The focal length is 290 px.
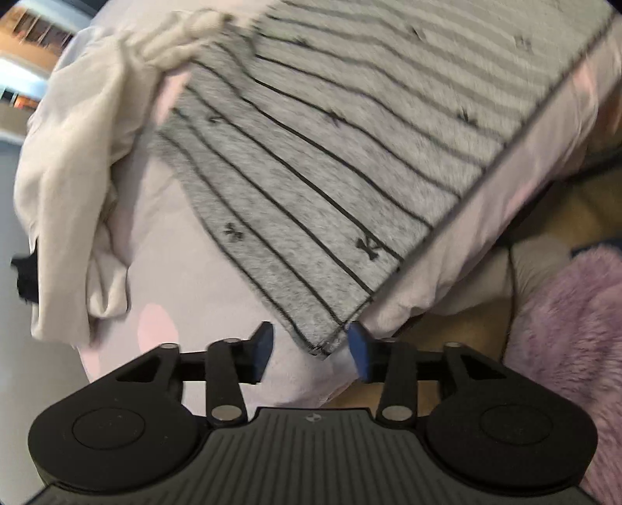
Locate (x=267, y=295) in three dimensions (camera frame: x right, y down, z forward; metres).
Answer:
(-0.029, 0.023, 0.194)

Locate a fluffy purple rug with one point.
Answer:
(571, 341)

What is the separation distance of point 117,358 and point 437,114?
0.385 metres

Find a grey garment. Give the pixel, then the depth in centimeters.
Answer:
(349, 147), 18.0 centimeters

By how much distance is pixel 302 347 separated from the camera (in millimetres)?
183

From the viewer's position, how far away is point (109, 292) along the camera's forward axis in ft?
0.845

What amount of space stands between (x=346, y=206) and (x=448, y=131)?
8.4cm

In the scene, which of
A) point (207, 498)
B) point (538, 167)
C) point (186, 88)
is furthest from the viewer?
point (186, 88)

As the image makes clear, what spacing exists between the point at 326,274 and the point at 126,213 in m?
0.242

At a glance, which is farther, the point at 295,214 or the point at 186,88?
the point at 186,88

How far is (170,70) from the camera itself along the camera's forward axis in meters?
0.274

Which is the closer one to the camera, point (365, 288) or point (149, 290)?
point (365, 288)

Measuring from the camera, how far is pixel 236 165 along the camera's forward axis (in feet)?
0.696

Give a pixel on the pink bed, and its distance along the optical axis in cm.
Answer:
(186,279), 22.9 cm

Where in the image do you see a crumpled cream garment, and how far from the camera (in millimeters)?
(74,182), 192 millimeters

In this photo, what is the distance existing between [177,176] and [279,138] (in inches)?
4.33

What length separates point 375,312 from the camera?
0.567ft

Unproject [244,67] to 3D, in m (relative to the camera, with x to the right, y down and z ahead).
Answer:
(-0.060, -0.178, 0.218)

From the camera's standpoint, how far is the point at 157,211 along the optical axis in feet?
0.822

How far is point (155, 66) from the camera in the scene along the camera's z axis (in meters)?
0.243

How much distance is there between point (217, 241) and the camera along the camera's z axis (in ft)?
0.707
